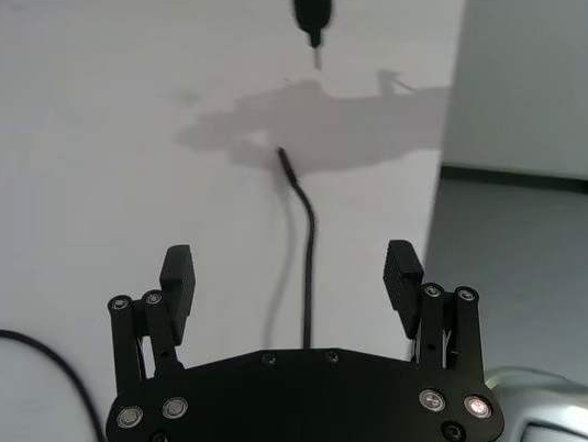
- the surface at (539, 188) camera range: 129.1 cm.
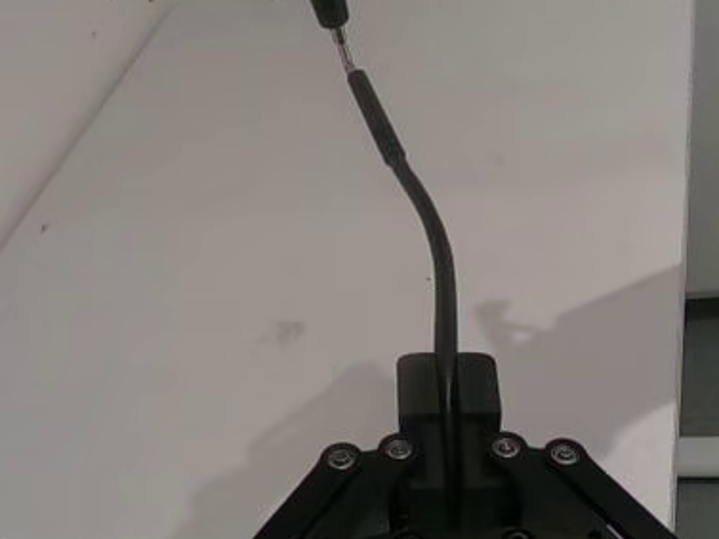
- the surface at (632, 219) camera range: 37.5 cm.
